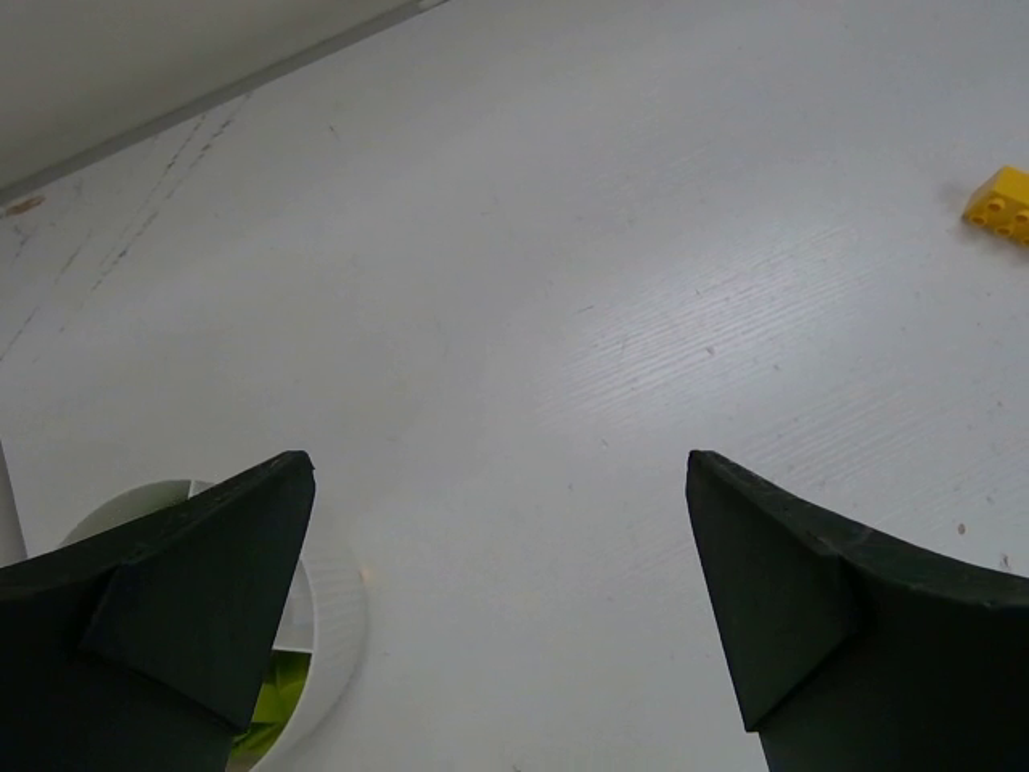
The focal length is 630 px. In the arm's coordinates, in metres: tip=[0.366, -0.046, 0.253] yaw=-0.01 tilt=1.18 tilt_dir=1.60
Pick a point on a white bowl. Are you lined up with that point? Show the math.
White bowl: at (338, 611)
Going straight down, the gripper lands at: (549, 535)
Gap right in the image ≈ -0.102 m
Gap up in the image ≈ -0.040 m
Image right, in the arm's axes = (cos(yaw), sin(yaw)) = (cos(-0.01), sin(-0.01)) = (1.000, -0.010)
Image up, in the arm's axes = (-sin(yaw), cos(yaw)) = (0.010, 1.000)
Move = gap right × image right + gap up × image up = -0.102 × (1.000, -0.010) + (-0.040) × (0.010, 1.000) = (-0.102, -0.039) m
Goal = tip + move = (0.366, -0.046) + (-0.102, -0.039) = (0.264, -0.085) m
Distance to move = √((-0.102)² + (-0.039)²) = 0.109 m
Lined up (within 0.02 m)? 0.109 ≥ 0.02, so no
